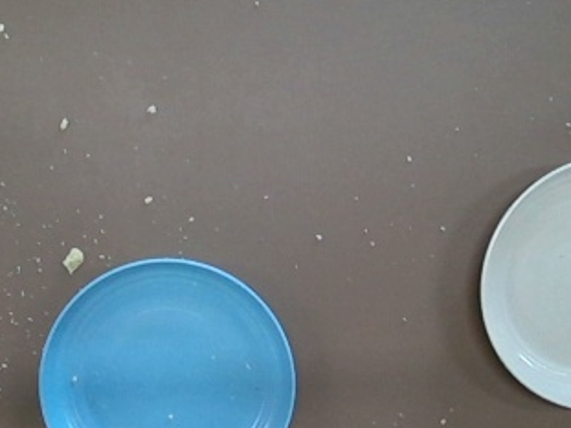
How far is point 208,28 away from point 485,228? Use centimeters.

Around 26.8 cm

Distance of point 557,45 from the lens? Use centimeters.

Around 60.1 cm

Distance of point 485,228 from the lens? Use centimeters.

Around 59.1 cm

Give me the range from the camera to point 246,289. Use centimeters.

Around 54.2 cm

